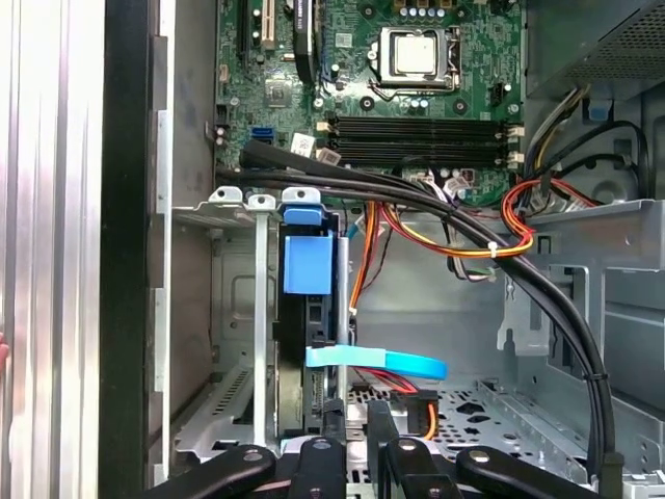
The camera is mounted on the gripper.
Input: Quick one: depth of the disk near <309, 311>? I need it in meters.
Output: 0.191
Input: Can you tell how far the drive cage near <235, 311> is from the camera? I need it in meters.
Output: 0.337
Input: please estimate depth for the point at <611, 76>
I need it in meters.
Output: 0.296
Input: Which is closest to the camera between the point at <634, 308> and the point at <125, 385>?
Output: point at <125, 385>
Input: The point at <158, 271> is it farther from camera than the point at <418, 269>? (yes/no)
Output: No
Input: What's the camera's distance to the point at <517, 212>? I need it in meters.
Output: 0.315
